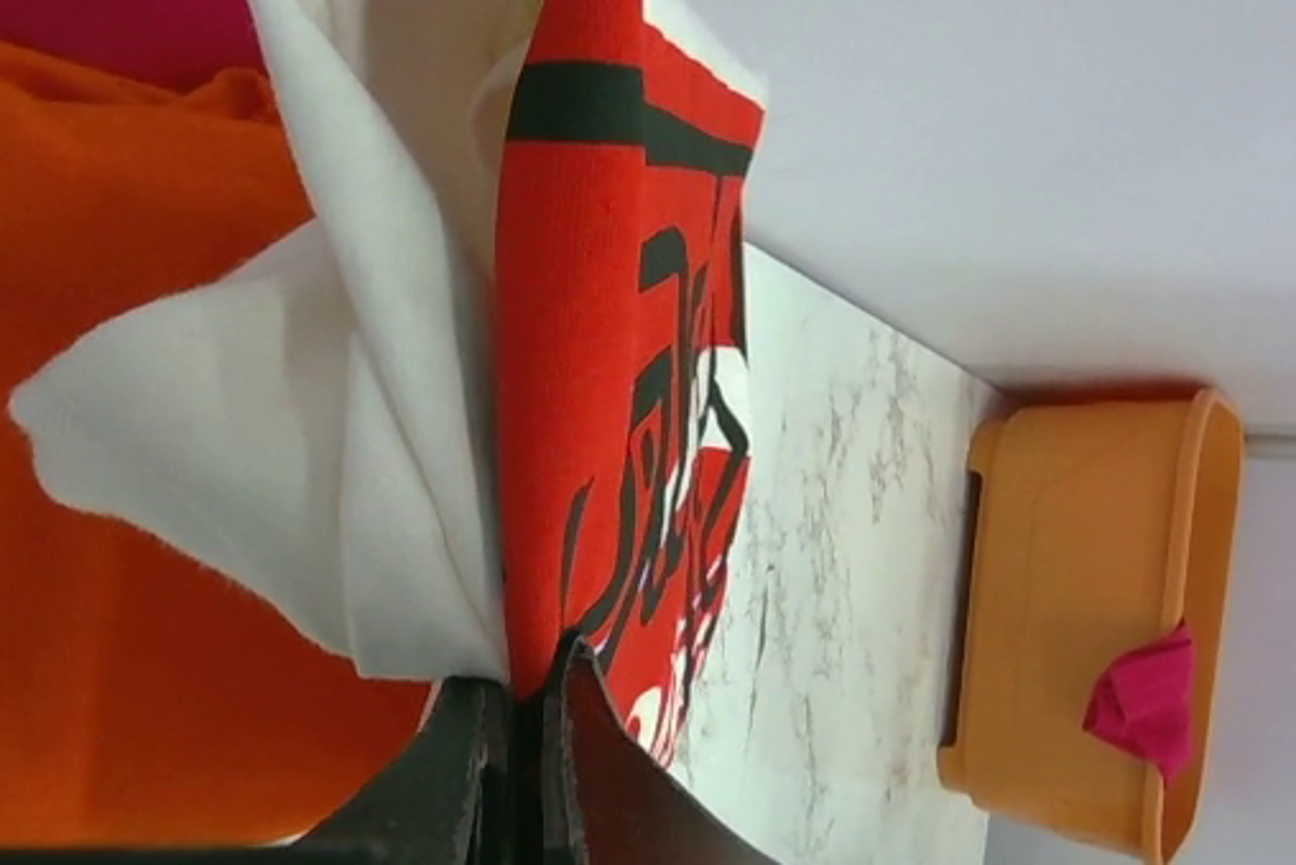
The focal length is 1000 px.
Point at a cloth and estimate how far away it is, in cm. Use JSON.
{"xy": [1139, 713], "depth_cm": 70.1}
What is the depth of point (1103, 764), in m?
0.749
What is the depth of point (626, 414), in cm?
12.7
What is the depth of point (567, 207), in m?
0.112
